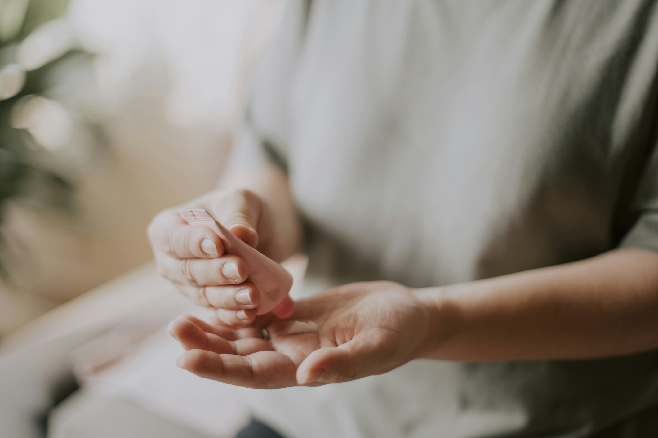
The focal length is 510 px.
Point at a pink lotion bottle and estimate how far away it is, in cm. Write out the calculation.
Location: (255, 263)
Opposite edges: (196, 209), (293, 311)
Size in the image = √((293 - 196)² + (311 - 209)²) = 141 px
Actual size ≈ 9.0 cm
Distance from the camera = focal length · actual size / size in the image = 510 · 9.0 / 141 = 32.6 cm
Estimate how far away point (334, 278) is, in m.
0.470
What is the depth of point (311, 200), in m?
0.455
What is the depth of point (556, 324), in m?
0.349
